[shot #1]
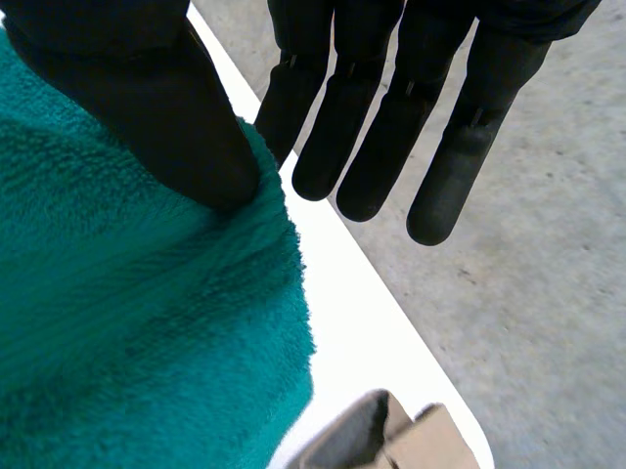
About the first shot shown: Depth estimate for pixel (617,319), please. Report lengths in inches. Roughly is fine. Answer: approximately 18 inches
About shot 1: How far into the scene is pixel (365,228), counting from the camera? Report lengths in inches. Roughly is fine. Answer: approximately 23 inches
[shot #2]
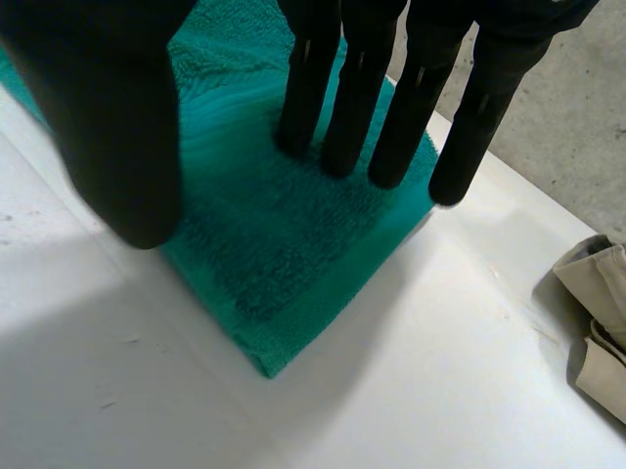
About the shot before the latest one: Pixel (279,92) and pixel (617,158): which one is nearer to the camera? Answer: pixel (279,92)
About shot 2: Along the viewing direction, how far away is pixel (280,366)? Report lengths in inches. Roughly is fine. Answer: approximately 5 inches
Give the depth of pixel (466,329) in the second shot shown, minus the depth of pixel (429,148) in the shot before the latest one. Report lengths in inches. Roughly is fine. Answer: -14 inches
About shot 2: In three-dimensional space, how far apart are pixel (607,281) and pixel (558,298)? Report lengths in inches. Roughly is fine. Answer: approximately 3 inches
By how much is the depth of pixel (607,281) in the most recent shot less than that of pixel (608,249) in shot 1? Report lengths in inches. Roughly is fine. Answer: 11 inches
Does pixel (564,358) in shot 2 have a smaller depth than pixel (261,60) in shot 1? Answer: yes
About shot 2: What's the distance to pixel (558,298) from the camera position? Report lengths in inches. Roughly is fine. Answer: approximately 9 inches
